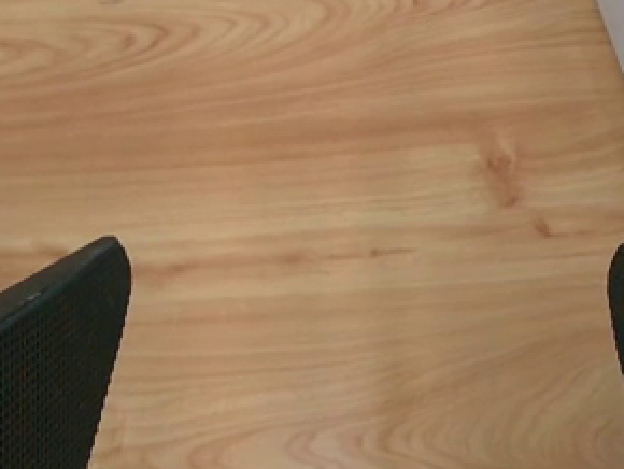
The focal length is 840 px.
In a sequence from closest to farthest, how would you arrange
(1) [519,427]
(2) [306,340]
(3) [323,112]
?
(1) [519,427]
(2) [306,340]
(3) [323,112]

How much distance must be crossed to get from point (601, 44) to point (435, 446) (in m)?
0.201

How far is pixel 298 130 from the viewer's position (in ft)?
1.327

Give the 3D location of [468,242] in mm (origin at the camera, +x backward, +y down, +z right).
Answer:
(-377, 3, 71)

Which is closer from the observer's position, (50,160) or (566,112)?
(566,112)

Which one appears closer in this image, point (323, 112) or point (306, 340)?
point (306, 340)

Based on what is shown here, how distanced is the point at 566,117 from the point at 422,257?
0.095 meters

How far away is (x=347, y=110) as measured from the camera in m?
0.402

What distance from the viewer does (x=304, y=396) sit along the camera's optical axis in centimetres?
37.4

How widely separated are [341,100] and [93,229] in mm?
133

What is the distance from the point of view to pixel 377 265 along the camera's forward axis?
38.2 cm

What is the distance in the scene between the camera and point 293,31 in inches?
16.43

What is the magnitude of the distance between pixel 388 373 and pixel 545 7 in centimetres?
19.1

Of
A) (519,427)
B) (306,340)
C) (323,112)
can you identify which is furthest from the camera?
(323,112)

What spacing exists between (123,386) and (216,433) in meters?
0.048

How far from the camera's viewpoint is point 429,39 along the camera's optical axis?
1.325ft

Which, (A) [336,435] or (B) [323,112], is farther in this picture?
(B) [323,112]

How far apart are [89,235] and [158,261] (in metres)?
0.037

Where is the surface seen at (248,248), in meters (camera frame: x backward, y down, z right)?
(-0.394, 0.006, -0.029)

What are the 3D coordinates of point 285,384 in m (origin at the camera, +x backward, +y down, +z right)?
(-0.377, 0.064, -0.011)

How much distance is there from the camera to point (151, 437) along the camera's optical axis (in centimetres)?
38.1

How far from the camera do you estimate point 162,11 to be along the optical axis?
433 millimetres

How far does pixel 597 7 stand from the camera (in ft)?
1.288
